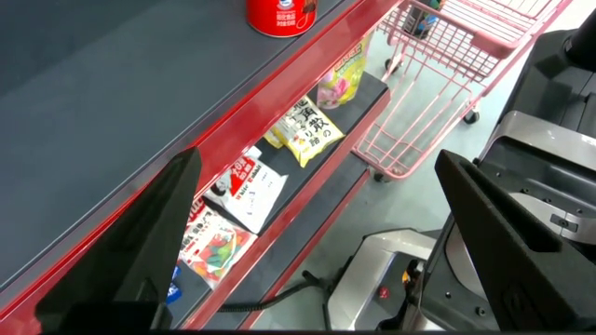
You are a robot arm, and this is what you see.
From the viewpoint of this photo, the spot at pixel x=110, y=207 is twenty centimetres away.
The spot at pixel x=440, y=208 is at a depth of one hundred twenty-three centimetres.
Of the spot at pixel x=396, y=74 and the spot at pixel x=102, y=85, the more distant from the viewpoint is the spot at pixel x=396, y=74.
The camera is separated from the spot at pixel x=284, y=258 by one hundred centimetres.
The camera sees the spot at pixel x=564, y=222 at a depth of thirty-four centimetres.
Looking through the camera, the spot at pixel x=450, y=237 is about thirty-five centimetres away.
The 3D distance between the spot at pixel x=440, y=208 and the spot at pixel x=110, y=207 comes to one hundred twenty-six centimetres.
